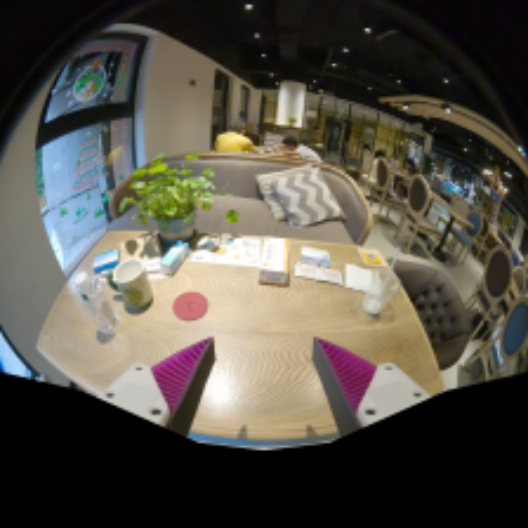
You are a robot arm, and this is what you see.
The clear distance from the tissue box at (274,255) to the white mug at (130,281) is 27.7 cm.
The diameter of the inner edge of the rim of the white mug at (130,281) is 7.8 cm.
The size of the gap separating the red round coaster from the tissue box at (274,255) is 14.8 cm.
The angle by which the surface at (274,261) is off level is 2 deg.
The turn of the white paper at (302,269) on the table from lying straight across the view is 11 deg.
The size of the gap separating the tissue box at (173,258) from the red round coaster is 8.8 cm.
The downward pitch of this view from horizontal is 38 deg.
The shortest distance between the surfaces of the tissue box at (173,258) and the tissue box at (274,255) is 23.3 cm.
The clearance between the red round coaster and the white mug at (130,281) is 5.3 cm.
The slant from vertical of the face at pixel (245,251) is 90 deg.
